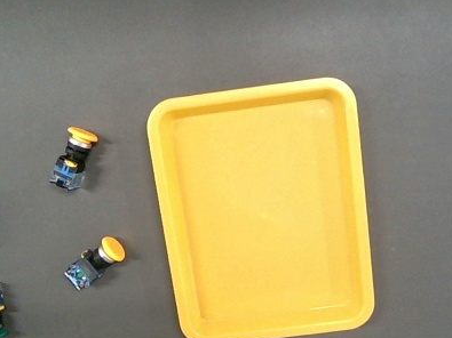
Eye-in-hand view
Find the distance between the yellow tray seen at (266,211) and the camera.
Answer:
60.0 cm
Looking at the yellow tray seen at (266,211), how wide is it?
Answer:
26.7 cm
